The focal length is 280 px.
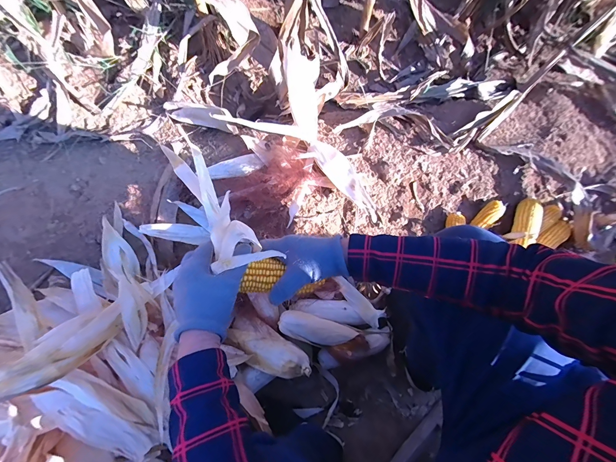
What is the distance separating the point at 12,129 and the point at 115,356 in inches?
27.68

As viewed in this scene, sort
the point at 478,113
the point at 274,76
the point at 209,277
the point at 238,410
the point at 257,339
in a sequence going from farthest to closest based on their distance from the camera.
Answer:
the point at 478,113
the point at 274,76
the point at 257,339
the point at 209,277
the point at 238,410

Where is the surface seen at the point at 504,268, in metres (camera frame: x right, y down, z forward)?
(0.210, 0.039, 0.300)

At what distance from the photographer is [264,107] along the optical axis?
0.800 meters

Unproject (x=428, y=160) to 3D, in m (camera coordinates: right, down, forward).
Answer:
(0.325, -0.190, 0.748)

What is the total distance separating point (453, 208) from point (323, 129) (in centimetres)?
42.4

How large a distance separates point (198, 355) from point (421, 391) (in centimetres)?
60.8

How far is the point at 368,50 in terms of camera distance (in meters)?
0.874

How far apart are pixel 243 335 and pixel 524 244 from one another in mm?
716

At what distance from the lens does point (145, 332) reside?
21.83 inches

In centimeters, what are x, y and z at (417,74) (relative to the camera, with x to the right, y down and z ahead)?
(34.8, -49.8, 88.4)

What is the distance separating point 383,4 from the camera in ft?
2.978

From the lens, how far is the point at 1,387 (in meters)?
0.368

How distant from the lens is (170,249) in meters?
0.647

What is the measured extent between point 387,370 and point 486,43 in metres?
1.116

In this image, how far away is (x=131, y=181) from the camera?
0.664 m

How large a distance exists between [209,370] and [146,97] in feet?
2.593

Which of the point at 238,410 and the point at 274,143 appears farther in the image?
the point at 274,143

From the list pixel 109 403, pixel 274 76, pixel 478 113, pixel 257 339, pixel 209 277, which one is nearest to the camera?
pixel 209 277

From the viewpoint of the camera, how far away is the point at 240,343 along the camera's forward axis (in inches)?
24.47

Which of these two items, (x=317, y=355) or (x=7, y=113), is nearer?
(x=317, y=355)

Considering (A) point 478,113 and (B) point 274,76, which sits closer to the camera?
(B) point 274,76

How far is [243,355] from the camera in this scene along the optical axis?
610mm
